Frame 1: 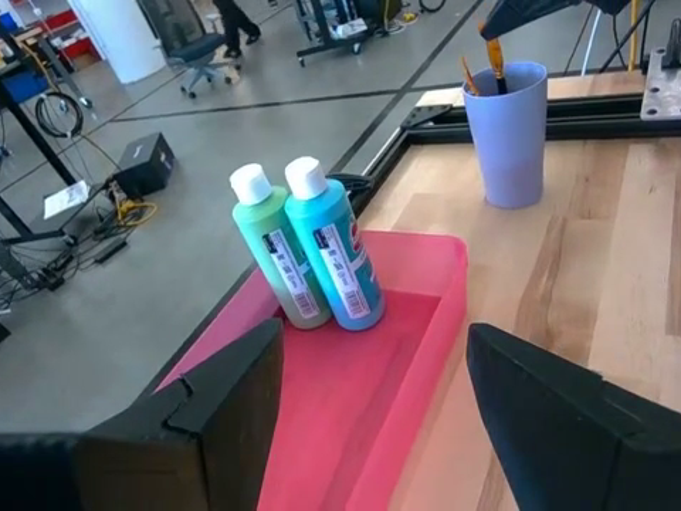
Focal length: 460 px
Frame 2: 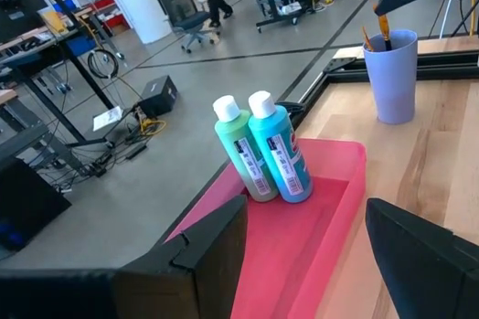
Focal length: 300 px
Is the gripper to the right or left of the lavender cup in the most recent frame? left
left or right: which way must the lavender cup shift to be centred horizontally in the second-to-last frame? left
